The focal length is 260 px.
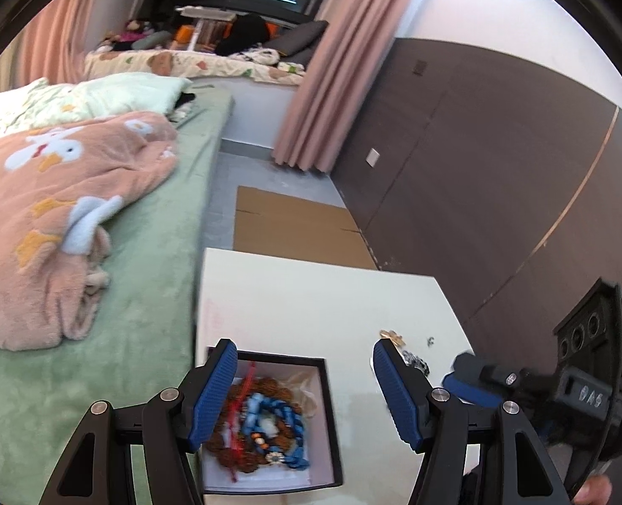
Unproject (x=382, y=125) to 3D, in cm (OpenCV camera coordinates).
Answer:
(41.4, -74.4, 134.6)

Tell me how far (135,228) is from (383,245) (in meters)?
1.103

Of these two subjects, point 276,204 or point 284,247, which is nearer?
point 284,247

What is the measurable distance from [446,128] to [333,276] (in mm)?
945

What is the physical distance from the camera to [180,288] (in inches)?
11.21

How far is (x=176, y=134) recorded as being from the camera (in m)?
0.561

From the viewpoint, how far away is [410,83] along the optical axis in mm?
1118

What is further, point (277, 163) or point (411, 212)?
point (277, 163)

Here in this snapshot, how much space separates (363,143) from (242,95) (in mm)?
825

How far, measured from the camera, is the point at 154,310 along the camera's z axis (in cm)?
24.7

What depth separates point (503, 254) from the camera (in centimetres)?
65.7

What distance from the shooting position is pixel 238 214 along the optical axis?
3.876 ft

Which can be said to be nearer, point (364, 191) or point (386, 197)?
point (386, 197)

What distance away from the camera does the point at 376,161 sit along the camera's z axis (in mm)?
1373

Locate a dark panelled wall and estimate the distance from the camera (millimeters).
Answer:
(491, 171), 716 millimeters

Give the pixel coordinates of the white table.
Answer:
(323, 301)

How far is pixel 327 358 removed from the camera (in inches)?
11.23

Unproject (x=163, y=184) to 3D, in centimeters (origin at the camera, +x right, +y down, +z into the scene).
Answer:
(-27.4, -13.4, 42.1)

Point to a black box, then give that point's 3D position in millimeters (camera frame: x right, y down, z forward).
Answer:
(330, 408), at (17, 128, 186)

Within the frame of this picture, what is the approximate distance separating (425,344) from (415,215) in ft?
2.671
